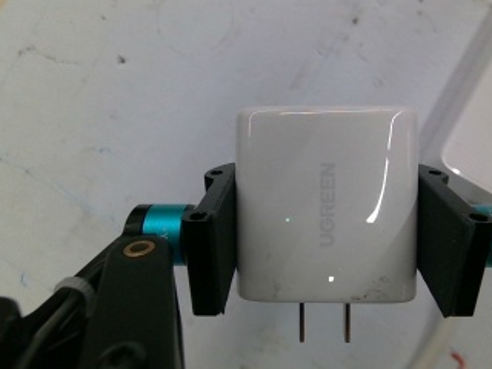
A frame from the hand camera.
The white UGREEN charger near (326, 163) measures 5 centimetres across.
